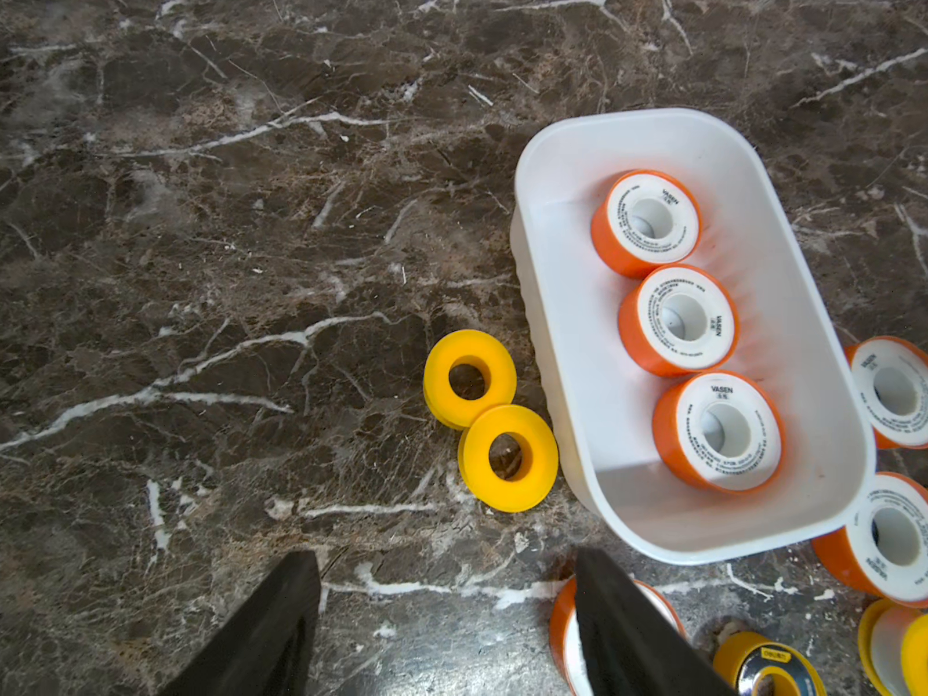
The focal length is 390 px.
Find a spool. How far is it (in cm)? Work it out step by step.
Position in the image: (647, 216)
Edge pixels: (616, 272), (677, 181)
Size in pixels = sqrt((677 - 616)^2 + (272 - 181)^2) = 110 px
Real size ≈ 7.8 cm
Distance = focal length * real size / size in pixels = 390 * 7.8 / 110 = 27.7 cm
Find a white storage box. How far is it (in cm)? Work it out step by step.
Position in the image: (686, 525)
Edge pixels: (638, 111), (741, 555)
Size in pixels = sqrt((741 - 638)^2 + (555 - 111)^2) = 456 px
Real size ≈ 24.5 cm
Distance = focal length * real size / size in pixels = 390 * 24.5 / 456 = 21.0 cm
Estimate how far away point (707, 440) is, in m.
0.26
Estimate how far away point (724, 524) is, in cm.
21.6
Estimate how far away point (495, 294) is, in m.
0.28
